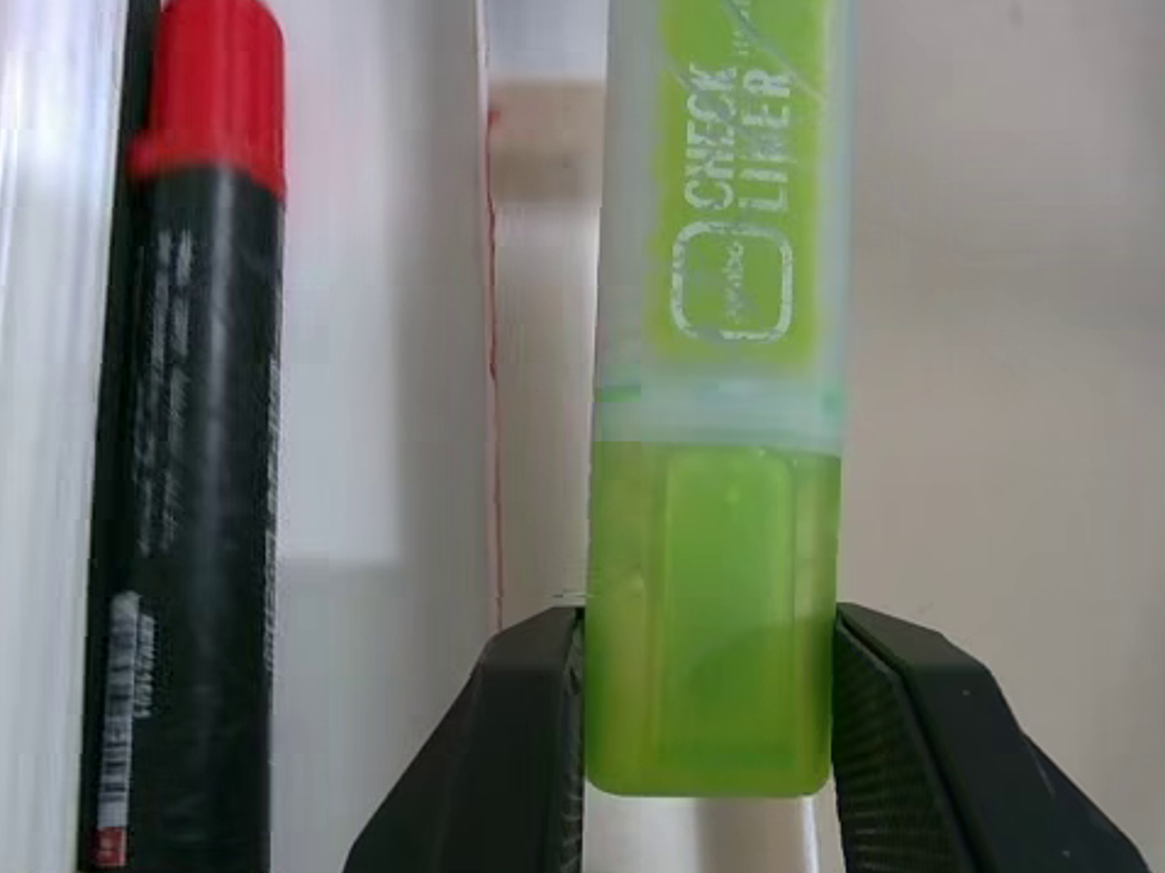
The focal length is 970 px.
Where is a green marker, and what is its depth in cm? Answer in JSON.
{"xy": [715, 410], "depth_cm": 9.4}
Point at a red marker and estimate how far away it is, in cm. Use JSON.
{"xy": [193, 462], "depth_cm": 11.9}
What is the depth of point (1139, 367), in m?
0.149
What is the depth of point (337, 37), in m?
0.144
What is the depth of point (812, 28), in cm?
9.5
